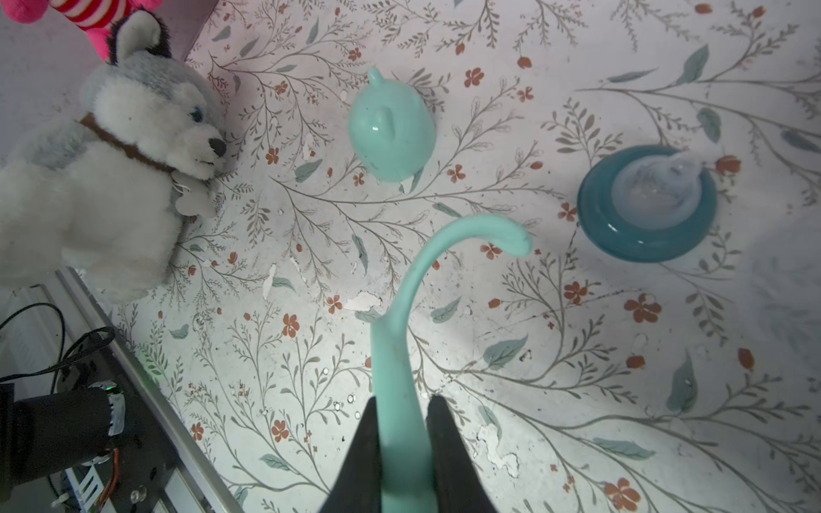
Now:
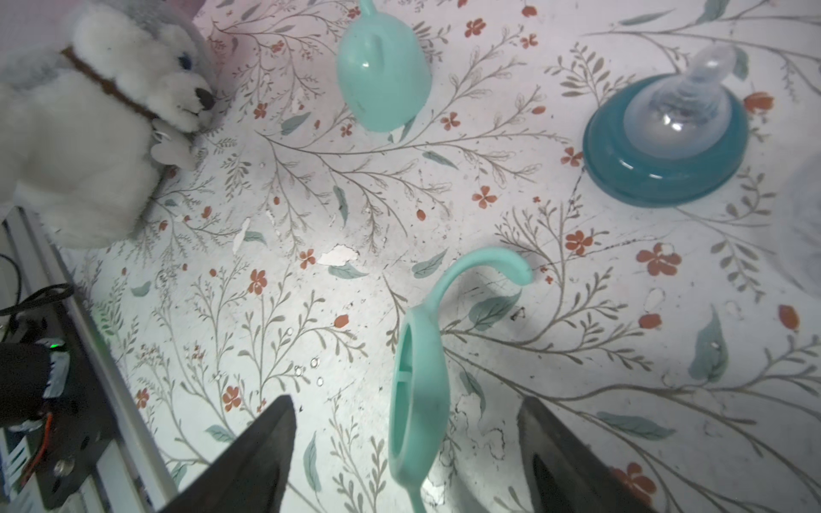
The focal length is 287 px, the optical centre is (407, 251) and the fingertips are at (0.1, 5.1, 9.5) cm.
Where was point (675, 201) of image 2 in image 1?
[656, 259]
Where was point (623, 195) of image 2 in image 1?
[612, 252]
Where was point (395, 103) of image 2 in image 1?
[405, 161]
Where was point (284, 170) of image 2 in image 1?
[303, 217]
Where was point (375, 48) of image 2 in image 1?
[386, 120]
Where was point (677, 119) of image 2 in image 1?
[658, 198]
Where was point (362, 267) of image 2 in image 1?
[386, 312]
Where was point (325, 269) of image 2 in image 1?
[352, 314]
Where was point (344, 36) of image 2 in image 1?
[355, 102]
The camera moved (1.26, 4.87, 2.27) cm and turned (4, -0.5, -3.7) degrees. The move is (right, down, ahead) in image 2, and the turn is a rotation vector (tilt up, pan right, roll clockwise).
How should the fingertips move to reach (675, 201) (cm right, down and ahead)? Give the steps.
In image 1: (656, 259)
Lens distortion: small
With the camera's turn undone = (656, 259) rotated by (-4, 0.5, 3.7) degrees = (660, 296)
Disparity in y = 296 - 201 = 95 px
Pixels from centre = 296 - 251 = 45 px
Depth = (focal length * move down - pixels from centre * move ahead) / disparity = (287 * 4.87 - 45 * 2.27) / 95 = (1397.69 - 102.15) / 95 = 1295.54 / 95 = 13.6 cm
Right of the camera ~ 12.7 cm
Down from the camera ~ -2.2 cm
Offset = (right, down, depth) - fingertips = (12.7, -2.2, 13.6) - (0.1, 5.1, 9.5) = (12.6, -7.3, 4.1) cm
Between the fingers? no
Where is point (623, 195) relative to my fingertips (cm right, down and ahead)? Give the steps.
In image 1: (612, 252)
Lens distortion: small
With the camera's turn undone = (612, 252) rotated by (-4, 0.5, 3.7) degrees = (616, 286)
Disparity in y = 286 - 195 = 91 px
Pixels from centre = 286 - 251 = 35 px
Depth = (focal length * move down - pixels from centre * move ahead) / disparity = (287 * 4.87 - 35 * 2.27) / 91 = (1397.69 - 79.45) / 91 = 1318.24 / 91 = 14.5 cm
Right of the camera ~ 10.9 cm
Down from the camera ~ -2.6 cm
Offset = (right, down, depth) - fingertips = (10.9, -2.6, 14.5) - (0.1, 5.1, 9.5) = (10.8, -7.7, 5.0) cm
Between the fingers? no
